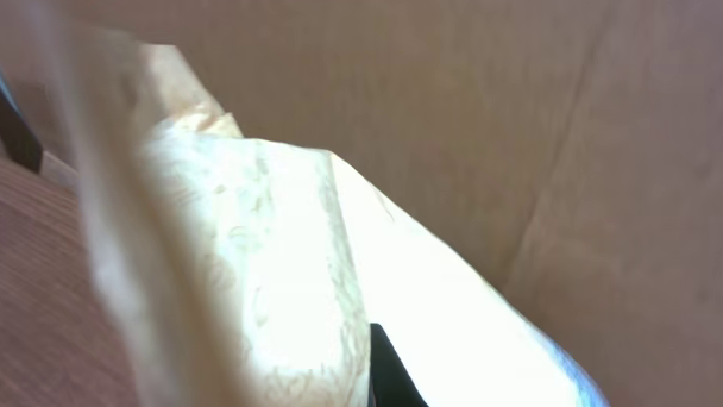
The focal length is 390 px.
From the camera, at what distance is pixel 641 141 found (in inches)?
5.58

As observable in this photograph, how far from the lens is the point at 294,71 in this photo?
0.676 feet

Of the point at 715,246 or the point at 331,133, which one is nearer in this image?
the point at 715,246

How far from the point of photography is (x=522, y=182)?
0.17m

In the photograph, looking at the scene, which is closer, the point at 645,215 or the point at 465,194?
the point at 645,215

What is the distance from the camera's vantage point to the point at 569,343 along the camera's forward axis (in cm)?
20.3

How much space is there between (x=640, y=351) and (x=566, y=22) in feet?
0.52

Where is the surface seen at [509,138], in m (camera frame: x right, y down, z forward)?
(0.064, -0.028, 0.166)

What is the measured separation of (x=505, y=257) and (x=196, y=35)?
220mm

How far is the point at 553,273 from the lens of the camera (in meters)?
0.19

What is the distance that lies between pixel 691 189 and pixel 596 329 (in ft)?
0.28

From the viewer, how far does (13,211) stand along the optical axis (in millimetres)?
393

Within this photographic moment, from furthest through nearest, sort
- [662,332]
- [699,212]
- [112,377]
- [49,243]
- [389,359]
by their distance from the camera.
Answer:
[49,243], [112,377], [662,332], [699,212], [389,359]

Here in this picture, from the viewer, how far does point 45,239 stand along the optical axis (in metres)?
0.36

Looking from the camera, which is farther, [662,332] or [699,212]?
[662,332]

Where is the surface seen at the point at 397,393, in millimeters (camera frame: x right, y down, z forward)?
(6, 30, 61)

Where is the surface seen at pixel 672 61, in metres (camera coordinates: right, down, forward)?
(0.103, -0.047, 0.126)

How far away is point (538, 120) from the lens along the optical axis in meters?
0.16

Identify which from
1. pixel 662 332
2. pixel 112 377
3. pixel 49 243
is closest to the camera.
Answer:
pixel 662 332

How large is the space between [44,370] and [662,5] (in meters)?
0.38

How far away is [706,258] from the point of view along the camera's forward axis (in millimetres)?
151

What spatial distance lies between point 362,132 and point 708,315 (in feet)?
0.57

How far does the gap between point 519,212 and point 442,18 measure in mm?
93
